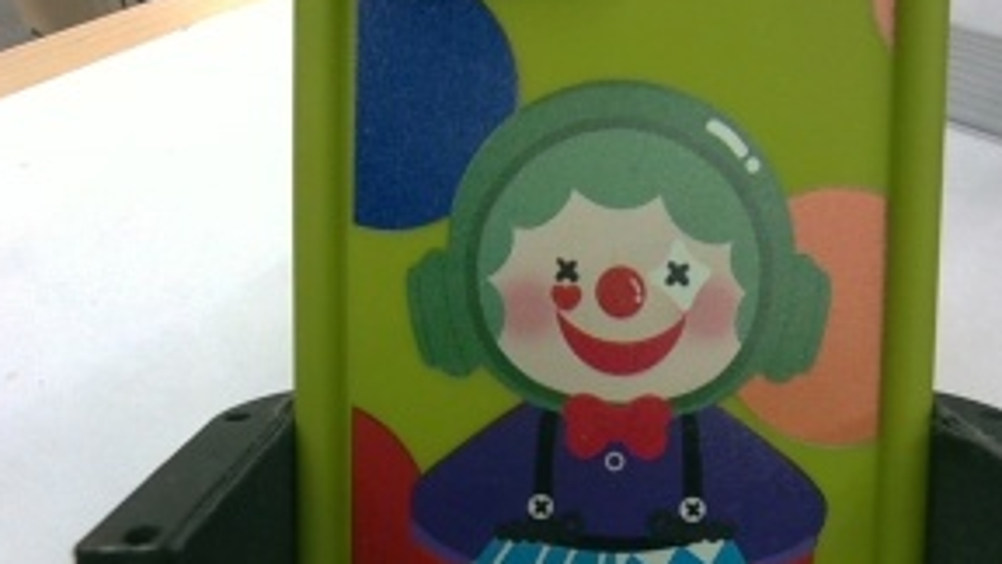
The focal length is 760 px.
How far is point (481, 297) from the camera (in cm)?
8.1
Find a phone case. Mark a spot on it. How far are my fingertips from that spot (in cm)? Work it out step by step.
Where the fingertips would meet: pixel (604, 429), depth ≈ 11.4 cm
Phone case: pixel (617, 144), depth ≈ 7.9 cm
Forward = object depth − fingertip depth = 7.9 − 11.4 = -3.5 cm
Right of the fingertips ≈ -0.1 cm
Down from the fingertips ≈ -3.2 cm
Total distance = √(forward² + right² + down²) = √((-3.5)² + (-0.1)² + (-3.2)²) = 4.7 cm
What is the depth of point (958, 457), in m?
0.079
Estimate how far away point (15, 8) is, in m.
1.731
